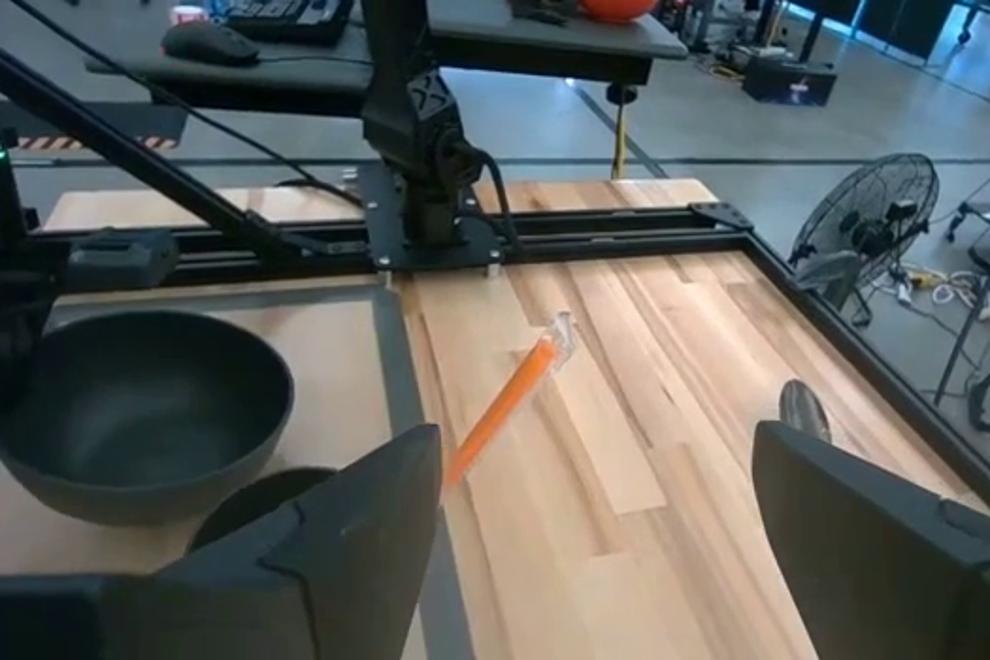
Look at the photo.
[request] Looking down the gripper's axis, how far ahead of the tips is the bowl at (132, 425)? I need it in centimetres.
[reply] 25.6 centimetres.
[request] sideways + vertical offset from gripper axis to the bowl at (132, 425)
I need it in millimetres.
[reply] 282 millimetres left, 134 millimetres down.
